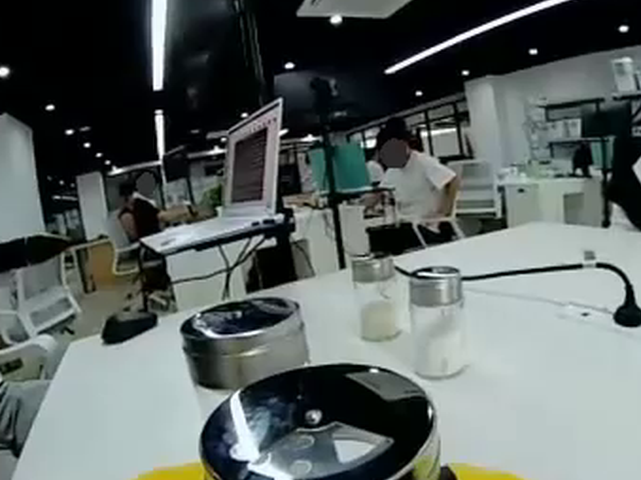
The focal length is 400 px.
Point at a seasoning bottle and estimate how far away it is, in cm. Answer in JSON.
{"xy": [375, 278], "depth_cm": 40.0}
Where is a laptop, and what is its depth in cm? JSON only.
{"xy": [252, 142], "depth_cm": 84.9}
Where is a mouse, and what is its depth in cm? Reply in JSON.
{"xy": [127, 325], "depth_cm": 55.0}
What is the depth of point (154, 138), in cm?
498.1
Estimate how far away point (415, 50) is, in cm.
420.7
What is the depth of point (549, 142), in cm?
481.7
